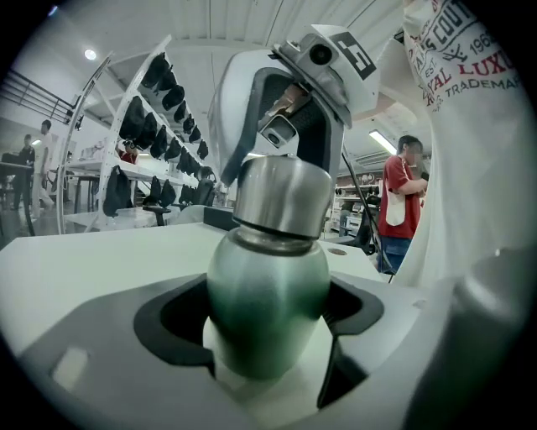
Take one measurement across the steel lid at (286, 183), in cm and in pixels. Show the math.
Physical size ~ 4.0 cm
Edge pixels: (274, 233), (293, 156)
Apparent size = sqrt((293 - 274)**2 + (233 - 156)**2) = 79 px
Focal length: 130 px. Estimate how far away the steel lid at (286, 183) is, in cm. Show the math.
Distance = focal length * physical size / apparent size = 130 * 4.0 / 79 = 6.6 cm
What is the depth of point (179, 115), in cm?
90.5
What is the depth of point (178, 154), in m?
1.017
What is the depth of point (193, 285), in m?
0.068
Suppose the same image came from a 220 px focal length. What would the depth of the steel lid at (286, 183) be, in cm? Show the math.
Distance = focal length * physical size / apparent size = 220 * 4.0 / 79 = 11.1 cm
